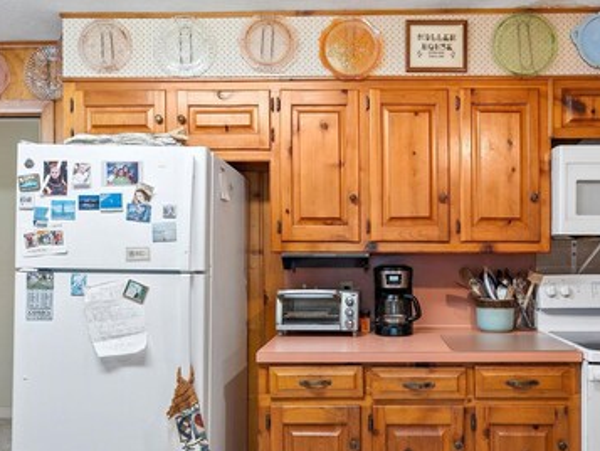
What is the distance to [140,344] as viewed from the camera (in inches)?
77.7

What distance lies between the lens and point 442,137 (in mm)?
2444

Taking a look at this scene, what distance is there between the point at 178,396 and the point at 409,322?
1.04 meters

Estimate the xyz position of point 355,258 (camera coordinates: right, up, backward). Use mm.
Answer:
(285, -168, -2744)

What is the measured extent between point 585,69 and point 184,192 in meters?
1.83

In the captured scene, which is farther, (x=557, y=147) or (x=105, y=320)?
(x=557, y=147)

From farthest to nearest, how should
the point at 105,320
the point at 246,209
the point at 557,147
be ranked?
the point at 246,209
the point at 557,147
the point at 105,320

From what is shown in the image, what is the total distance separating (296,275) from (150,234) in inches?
38.4

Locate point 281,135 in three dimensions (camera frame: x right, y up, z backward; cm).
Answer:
(-8, 41, -254)

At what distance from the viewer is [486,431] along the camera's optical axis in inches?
79.6

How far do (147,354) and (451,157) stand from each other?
59.4 inches

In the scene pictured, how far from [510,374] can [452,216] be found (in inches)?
29.4

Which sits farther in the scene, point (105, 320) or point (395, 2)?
point (395, 2)

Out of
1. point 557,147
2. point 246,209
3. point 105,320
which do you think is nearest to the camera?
point 105,320

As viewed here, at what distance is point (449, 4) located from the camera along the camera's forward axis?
95.6 inches

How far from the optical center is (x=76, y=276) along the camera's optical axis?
2017 mm

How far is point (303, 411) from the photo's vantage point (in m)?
2.11

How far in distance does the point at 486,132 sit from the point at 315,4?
37.6 inches

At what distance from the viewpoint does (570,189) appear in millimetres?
2254

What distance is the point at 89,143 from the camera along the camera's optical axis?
218 cm

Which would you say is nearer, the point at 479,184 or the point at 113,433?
the point at 113,433

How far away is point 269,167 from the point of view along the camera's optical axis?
8.59 ft

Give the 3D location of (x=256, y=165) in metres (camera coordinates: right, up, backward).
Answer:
(-0.21, 0.29, -2.79)
